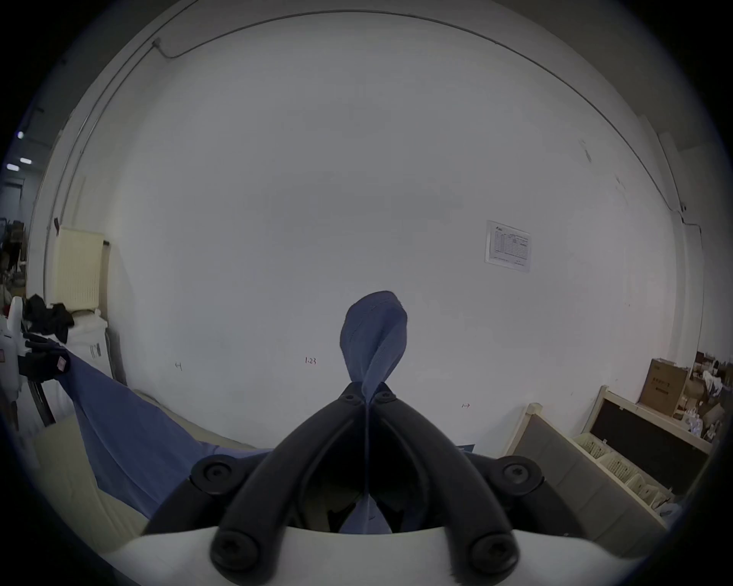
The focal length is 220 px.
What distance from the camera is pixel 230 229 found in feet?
2.28

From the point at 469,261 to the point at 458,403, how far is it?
21.71 inches

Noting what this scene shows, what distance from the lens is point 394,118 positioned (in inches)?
26.92

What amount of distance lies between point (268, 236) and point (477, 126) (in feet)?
3.26

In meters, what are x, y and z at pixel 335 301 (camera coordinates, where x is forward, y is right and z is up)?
(0.712, -0.105, -0.028)

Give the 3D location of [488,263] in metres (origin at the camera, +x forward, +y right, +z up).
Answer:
(0.721, 0.453, 0.111)

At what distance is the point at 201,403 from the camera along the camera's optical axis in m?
0.71

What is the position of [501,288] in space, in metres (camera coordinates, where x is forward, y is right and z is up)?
(0.724, 0.511, 0.018)

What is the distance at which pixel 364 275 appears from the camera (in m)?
0.71

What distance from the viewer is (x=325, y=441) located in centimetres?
6.3

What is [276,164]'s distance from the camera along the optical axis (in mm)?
686

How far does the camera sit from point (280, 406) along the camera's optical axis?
719mm

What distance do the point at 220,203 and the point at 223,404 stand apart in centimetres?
83.2

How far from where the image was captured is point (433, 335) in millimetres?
727

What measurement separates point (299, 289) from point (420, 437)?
693 millimetres

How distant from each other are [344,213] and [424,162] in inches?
14.20

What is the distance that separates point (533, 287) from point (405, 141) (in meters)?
0.77

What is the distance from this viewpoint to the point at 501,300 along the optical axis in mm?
725
